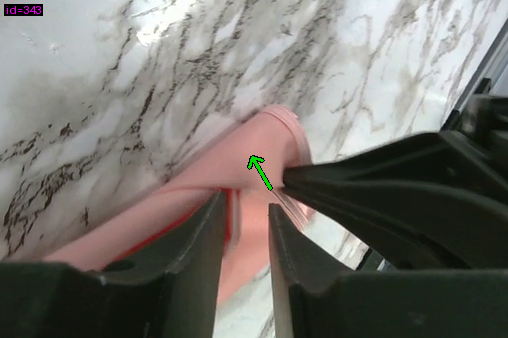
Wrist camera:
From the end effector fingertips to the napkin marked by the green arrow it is 3 cm.
